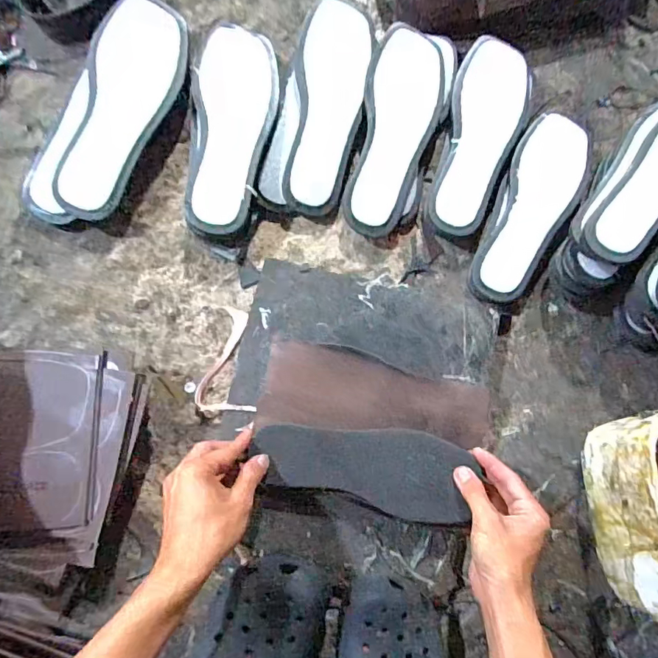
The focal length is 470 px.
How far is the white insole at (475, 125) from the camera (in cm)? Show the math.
Edges: (502, 40), (459, 238)
True span ≈ 23.8 cm
Apparent span = √((502 − 459)² + (238 − 40)²) = 203 px
Depth = focal length × true span ÷ apparent span = 470 × 23.8 ÷ 203 = 55.1 cm
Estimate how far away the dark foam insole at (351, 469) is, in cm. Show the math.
Edges: (250, 451), (467, 506)
True span ≈ 23.4 cm
Apparent span = √((467 − 250)² + (506 − 451)²) = 224 px
Depth = focal length × true span ÷ apparent span = 470 × 23.4 ÷ 224 = 49.1 cm
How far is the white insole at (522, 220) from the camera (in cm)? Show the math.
Edges: (571, 119), (495, 303)
True span ≈ 23.2 cm
Apparent span = √((571 − 495)² + (303 − 119)²) = 199 px
Depth = focal length × true span ÷ apparent span = 470 × 23.2 ÷ 199 = 54.8 cm
